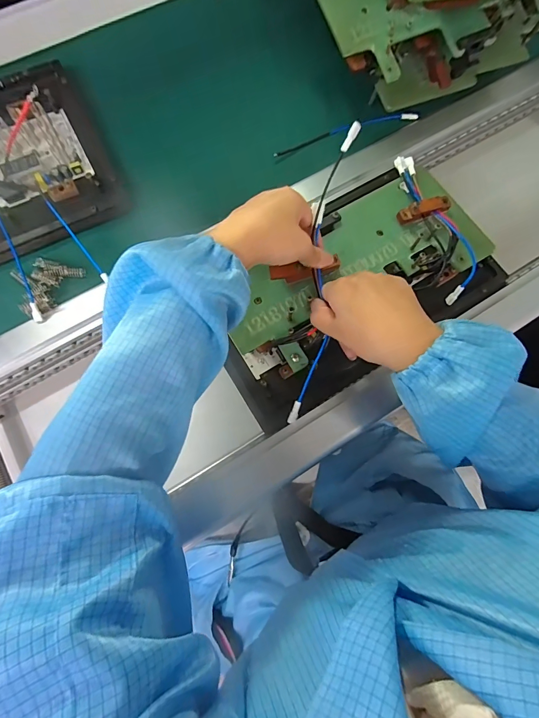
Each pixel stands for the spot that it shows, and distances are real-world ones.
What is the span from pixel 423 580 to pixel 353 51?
0.52 m

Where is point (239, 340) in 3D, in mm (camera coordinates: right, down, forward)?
(-31, -19, 359)

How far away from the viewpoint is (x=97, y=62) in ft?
1.44

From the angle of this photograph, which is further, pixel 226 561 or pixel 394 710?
pixel 226 561

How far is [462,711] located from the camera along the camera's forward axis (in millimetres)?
145

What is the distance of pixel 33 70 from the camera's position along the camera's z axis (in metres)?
0.42

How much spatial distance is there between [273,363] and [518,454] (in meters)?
0.23

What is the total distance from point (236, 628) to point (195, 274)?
455 mm

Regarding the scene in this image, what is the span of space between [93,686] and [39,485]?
0.329 ft

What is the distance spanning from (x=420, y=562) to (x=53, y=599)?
0.755 feet

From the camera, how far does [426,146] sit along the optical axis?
0.48 metres

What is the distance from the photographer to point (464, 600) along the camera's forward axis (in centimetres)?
20.6

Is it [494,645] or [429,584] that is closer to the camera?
[494,645]

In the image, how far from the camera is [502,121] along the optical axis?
513 mm

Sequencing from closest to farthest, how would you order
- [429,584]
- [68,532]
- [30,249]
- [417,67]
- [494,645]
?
1. [494,645]
2. [68,532]
3. [429,584]
4. [30,249]
5. [417,67]

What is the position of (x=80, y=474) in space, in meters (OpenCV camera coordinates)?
(-0.111, 0.068, 0.207)

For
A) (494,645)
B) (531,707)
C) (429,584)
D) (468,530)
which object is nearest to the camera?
(531,707)

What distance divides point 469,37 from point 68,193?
0.49 m

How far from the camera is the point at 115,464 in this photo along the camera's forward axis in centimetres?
21.6

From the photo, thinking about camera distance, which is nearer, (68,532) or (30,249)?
(68,532)

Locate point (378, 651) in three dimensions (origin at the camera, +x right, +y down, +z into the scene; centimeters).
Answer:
(5.1, 13.8, 16.6)

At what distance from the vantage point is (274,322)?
1.177ft

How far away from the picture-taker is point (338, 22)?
390mm
